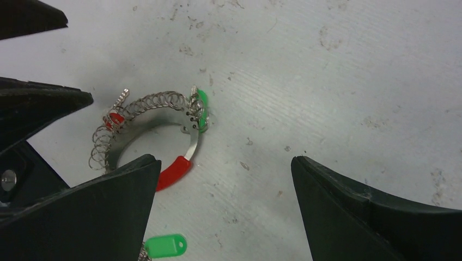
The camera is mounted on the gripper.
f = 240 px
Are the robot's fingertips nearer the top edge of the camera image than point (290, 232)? yes
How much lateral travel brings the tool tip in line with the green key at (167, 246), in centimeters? left 6.2
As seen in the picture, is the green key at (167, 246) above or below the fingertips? below
